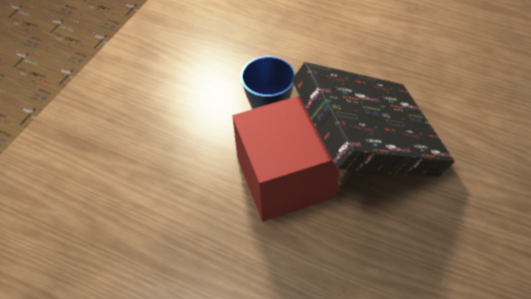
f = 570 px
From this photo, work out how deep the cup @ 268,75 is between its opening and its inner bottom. 6.3 centimeters
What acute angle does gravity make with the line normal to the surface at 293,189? 90°
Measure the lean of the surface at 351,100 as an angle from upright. 57°
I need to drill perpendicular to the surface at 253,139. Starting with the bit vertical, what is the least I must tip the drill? 0°
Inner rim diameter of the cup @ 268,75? 6.3 centimeters
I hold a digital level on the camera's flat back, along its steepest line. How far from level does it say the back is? 36°
